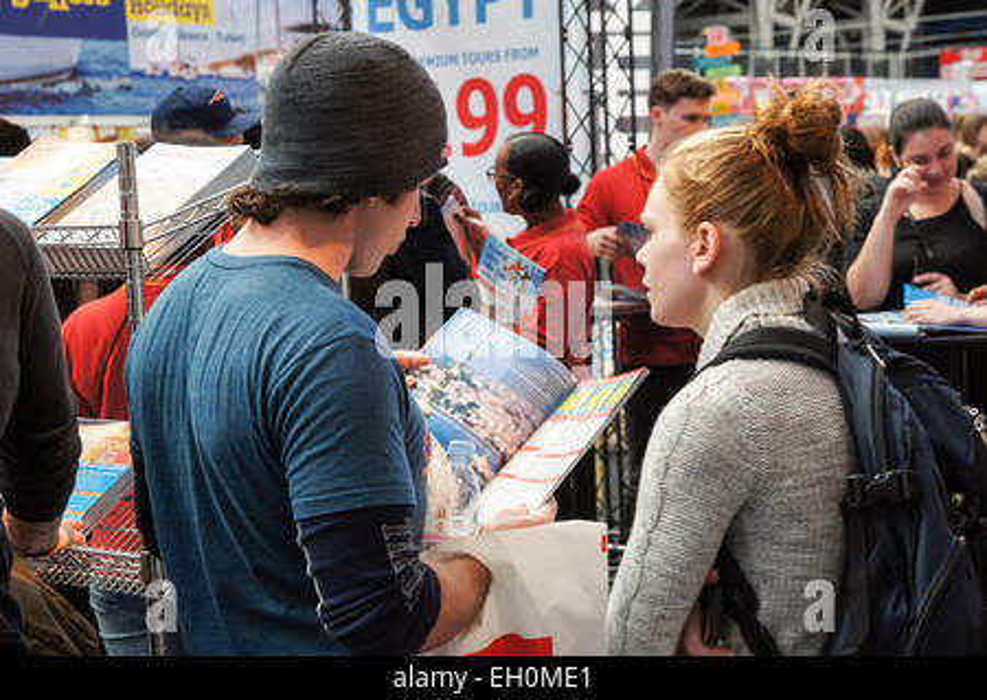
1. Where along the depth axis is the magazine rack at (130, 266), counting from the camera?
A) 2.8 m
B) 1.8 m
A
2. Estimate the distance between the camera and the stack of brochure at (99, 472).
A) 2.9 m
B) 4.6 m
A
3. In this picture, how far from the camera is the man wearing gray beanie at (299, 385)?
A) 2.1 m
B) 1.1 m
A
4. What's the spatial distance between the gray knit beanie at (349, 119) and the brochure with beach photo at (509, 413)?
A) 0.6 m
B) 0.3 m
A
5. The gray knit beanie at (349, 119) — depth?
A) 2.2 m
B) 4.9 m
A
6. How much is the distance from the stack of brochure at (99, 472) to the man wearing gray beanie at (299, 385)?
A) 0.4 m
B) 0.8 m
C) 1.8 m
B
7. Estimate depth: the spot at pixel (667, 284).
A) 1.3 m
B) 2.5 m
B
